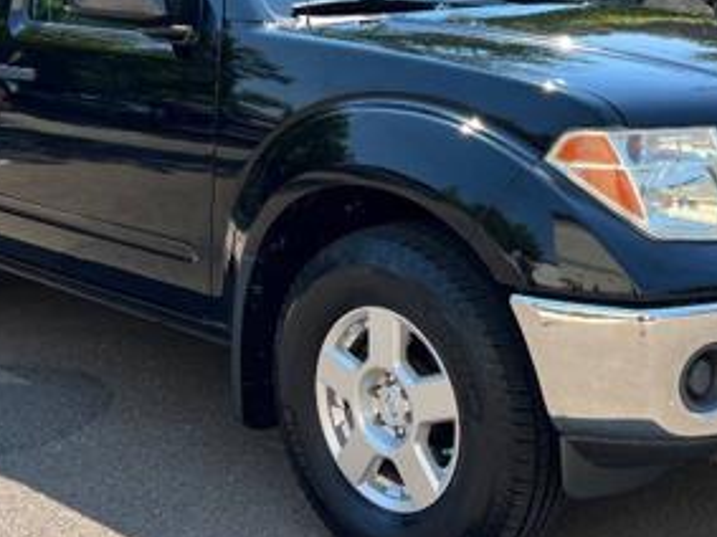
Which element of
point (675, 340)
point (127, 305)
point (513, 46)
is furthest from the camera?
point (127, 305)

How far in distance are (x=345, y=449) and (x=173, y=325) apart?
0.82m

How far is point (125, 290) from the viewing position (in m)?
4.17

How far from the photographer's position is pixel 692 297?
2886 millimetres

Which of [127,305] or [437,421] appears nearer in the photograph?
[437,421]

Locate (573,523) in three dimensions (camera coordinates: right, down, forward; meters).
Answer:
(0.58, 0.69, 3.71)

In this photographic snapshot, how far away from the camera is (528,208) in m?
2.97

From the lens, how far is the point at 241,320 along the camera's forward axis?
12.0ft

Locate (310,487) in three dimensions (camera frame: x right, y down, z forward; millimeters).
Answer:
(-124, 567, 3595)

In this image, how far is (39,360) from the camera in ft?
17.0

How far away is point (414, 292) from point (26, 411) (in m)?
1.98

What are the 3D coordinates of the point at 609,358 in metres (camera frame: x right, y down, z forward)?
(0.53, 0.19, 2.88)

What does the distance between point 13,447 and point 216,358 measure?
107cm

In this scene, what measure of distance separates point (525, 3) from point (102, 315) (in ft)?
8.21

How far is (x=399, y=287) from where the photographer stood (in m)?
3.20

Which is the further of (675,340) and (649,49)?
(649,49)

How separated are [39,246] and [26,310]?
1473 mm

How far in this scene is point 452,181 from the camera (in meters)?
3.09

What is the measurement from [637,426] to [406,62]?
1041 millimetres

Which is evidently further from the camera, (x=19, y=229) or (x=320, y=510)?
(x=19, y=229)

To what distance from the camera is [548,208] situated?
2947 millimetres

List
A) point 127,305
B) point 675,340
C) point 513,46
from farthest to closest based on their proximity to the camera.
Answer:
point 127,305, point 513,46, point 675,340

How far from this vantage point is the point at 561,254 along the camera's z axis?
2938 millimetres
